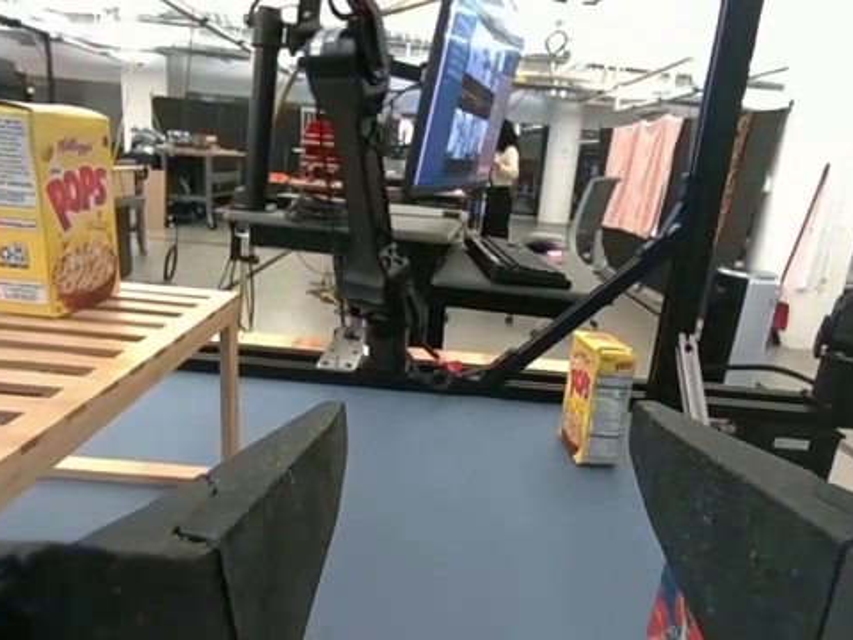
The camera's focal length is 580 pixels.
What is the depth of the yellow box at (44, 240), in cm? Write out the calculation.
Real size: about 12.2 cm
Edge pixels: (35, 103), (49, 316)
Apparent size = sqrt((49 - 35)^2 + (316 - 103)^2) = 213 px
Distance = focal length * real size / apparent size = 580 * 12.2 / 213 = 33.2 cm
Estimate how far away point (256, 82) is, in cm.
114.5
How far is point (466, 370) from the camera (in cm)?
74.9
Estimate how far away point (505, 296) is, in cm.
109.4
